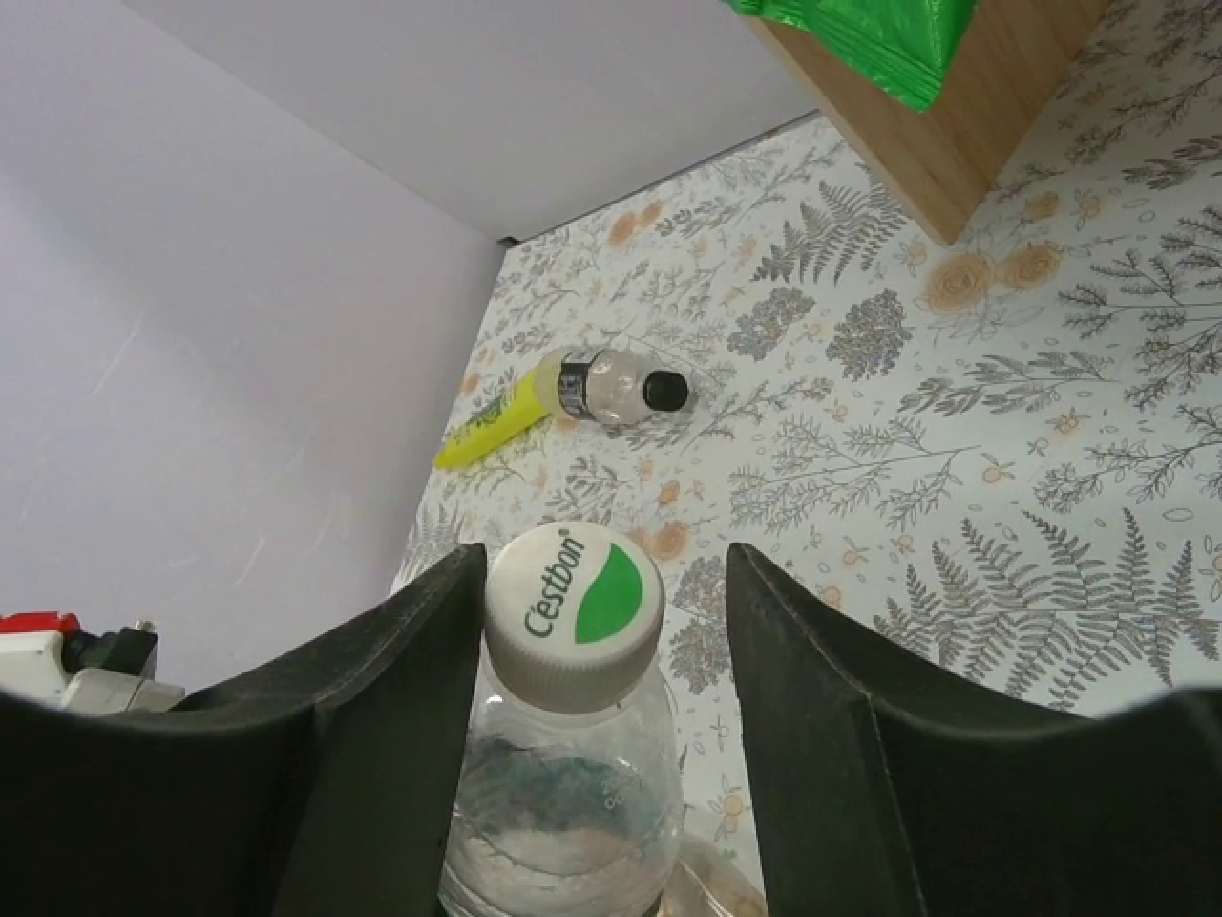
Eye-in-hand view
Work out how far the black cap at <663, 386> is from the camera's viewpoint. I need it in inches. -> 22
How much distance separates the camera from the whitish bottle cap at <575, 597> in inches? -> 5
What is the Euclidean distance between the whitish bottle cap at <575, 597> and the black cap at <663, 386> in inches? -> 17
